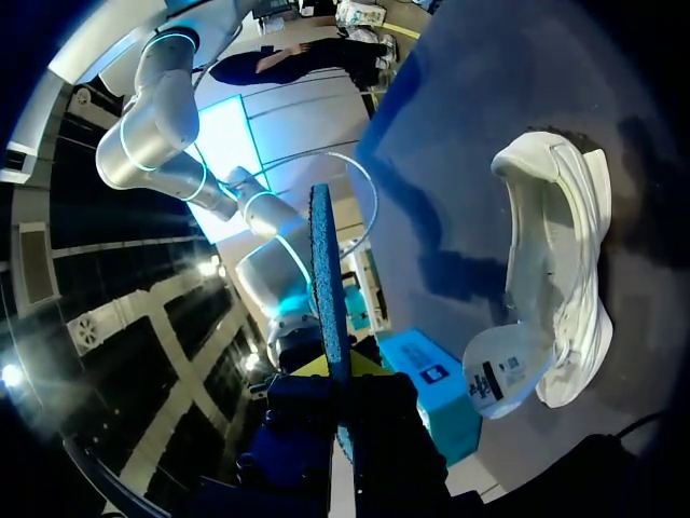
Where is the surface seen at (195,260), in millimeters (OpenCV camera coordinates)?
(-3556, -87, 4678)

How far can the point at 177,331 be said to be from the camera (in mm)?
3551

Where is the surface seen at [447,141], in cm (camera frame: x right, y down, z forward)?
(16.6, -19.4, 29.7)

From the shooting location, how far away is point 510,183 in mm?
133

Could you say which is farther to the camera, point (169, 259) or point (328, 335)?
point (169, 259)

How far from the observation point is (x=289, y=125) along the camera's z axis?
5.896 ft

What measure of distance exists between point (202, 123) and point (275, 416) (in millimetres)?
1628

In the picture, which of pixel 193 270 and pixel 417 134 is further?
pixel 193 270

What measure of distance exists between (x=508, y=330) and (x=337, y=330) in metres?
0.16

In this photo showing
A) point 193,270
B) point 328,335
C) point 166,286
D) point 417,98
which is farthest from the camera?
point 193,270

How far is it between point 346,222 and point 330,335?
2172 millimetres

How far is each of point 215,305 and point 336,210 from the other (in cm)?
445.7

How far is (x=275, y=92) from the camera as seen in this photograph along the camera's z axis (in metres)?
1.69

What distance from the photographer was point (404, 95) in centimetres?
34.3

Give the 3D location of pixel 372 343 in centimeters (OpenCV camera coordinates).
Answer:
(25.5, 69.4, 190.0)

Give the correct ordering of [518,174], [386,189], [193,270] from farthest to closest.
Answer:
1. [193,270]
2. [386,189]
3. [518,174]

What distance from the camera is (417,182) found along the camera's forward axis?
440 millimetres

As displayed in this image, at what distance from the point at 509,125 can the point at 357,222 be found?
2064 millimetres

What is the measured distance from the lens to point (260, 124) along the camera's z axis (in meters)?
1.74

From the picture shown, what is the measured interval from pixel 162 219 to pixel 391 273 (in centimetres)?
518.8

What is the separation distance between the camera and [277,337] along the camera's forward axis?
11.06 inches

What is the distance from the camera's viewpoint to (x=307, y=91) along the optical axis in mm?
1748
